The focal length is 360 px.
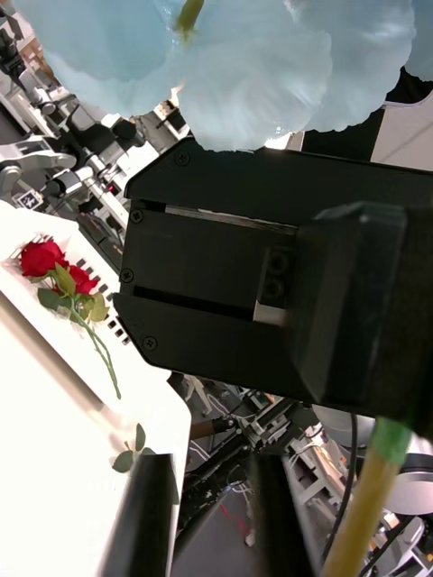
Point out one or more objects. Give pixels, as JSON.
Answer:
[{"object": "thin green-taped stem", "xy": [373, 491]}]

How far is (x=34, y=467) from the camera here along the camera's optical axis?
38.6cm

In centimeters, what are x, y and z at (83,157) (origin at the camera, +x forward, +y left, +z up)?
(202.7, 75.5, 75.9)

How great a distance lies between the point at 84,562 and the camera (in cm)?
35.5

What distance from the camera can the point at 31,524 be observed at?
33.7 centimetres

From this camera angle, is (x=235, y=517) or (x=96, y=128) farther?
(x=235, y=517)

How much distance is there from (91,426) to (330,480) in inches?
93.30

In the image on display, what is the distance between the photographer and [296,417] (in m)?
0.876

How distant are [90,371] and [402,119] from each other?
322.0 cm

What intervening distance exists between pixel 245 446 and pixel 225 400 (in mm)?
3695

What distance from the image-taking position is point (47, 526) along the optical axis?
13.71 inches

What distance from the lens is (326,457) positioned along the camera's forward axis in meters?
2.805

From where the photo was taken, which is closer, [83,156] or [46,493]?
[46,493]

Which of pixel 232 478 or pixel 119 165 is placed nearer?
pixel 232 478

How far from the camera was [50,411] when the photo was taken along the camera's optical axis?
0.474m

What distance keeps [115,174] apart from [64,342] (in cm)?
259.8

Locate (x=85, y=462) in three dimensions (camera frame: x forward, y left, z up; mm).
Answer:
(461, 170, -229)

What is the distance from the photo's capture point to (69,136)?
2.013 metres
